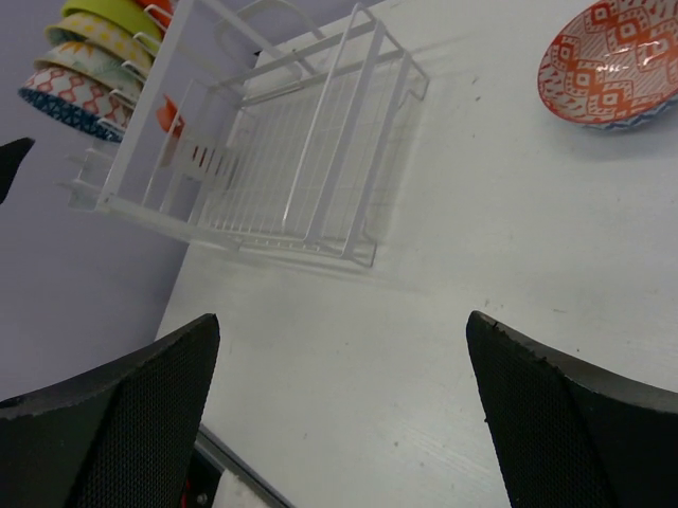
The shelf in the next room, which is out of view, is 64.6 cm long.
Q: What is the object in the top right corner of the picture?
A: It is a patterned bowl.
Q: How far is the point at (540, 389) from where the picture was taken (centimeters)? Answer in a sentence.
A: Its depth is about 9.2 cm.
Q: Less than 66 cm between the lens and the point at (446, 479)?
A: Yes
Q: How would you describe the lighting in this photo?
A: Rather dim and dull
Q: In this photo, does the red bowl at (609, 64) lie less than 20 cm from the point the shot was taken from?
A: No
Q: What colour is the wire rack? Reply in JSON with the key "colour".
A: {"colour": "white"}
Q: In terms of depth, which comes first from the camera: the point at (410, 355) or the point at (211, 321)? Answer in a sentence.
A: Pretty sure it's the point at (211, 321).
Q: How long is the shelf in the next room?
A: The shelf in the next room is 64.6 cm long.
